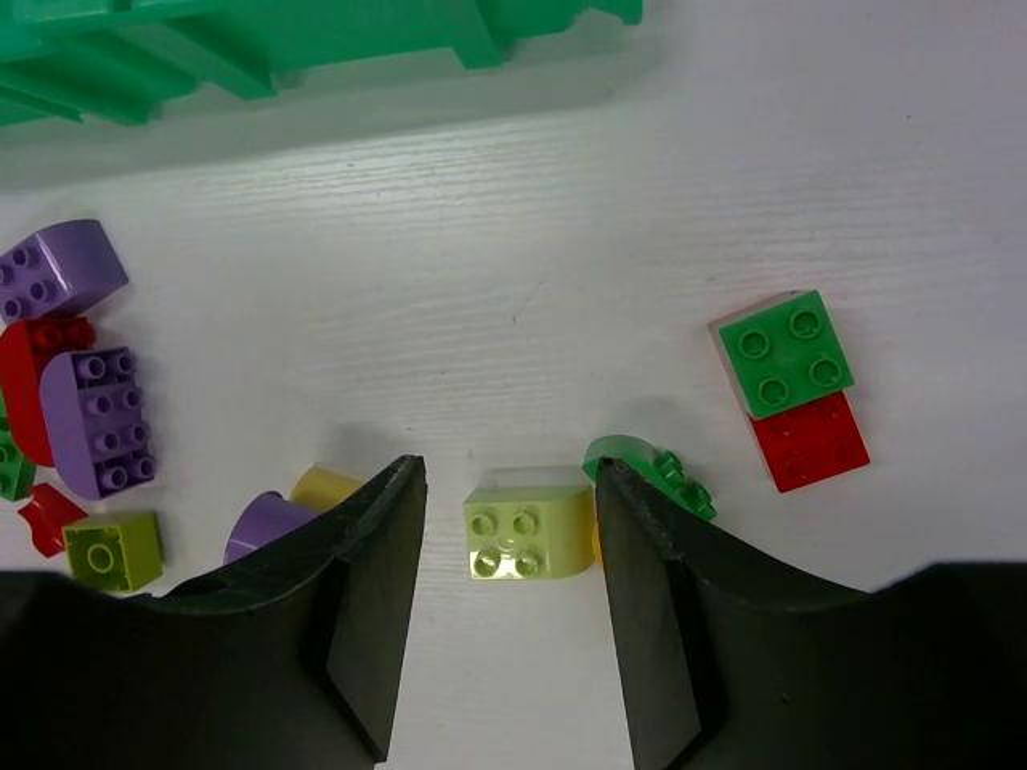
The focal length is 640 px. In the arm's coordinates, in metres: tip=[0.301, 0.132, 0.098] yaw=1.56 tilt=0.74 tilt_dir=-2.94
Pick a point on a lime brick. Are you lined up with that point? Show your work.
Lime brick: at (530, 533)
Where the gripper would land if it went straight down: (561, 400)
Gap right in the image ~ -0.009 m
Gap up in the image ~ -0.046 m
Image right, in the arm's axes = (cos(yaw), sin(yaw)) = (cos(1.56), sin(1.56)) = (0.011, 1.000)
Image up, in the arm's axes = (-sin(yaw), cos(yaw)) = (-1.000, 0.011)
Move = gap right * image right + gap up * image up = -0.009 * (0.011, 1.000) + (-0.046) * (-1.000, 0.011) = (0.046, -0.010) m
Goal = tip + move = (0.301, 0.132) + (0.046, -0.010) = (0.347, 0.122) m
Length of the move = sqrt(0.046**2 + (-0.010)**2) = 0.047 m
Lined up (within 0.02 m)? 0.047 >= 0.02, so no
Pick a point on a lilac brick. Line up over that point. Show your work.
Lilac brick: at (90, 397)
Where the gripper would land if it went straight down: (561, 400)
Gap right in the image ~ -0.194 m
Gap up in the image ~ 0.000 m
Image right, in the arm's axes = (cos(yaw), sin(yaw)) = (cos(1.56), sin(1.56)) = (0.011, 1.000)
Image up, in the arm's axes = (-sin(yaw), cos(yaw)) = (-1.000, 0.011)
Move = gap right * image right + gap up * image up = -0.194 * (0.011, 1.000) + 0.000 * (-1.000, 0.011) = (-0.002, -0.194) m
Goal = tip + move = (0.301, 0.132) + (-0.002, -0.194) = (0.299, -0.062) m
Length of the move = sqrt((-0.002)**2 + (-0.194)**2) = 0.194 m
Lined up to begin with (within 0.02 m)? 0.194 >= 0.02, so no
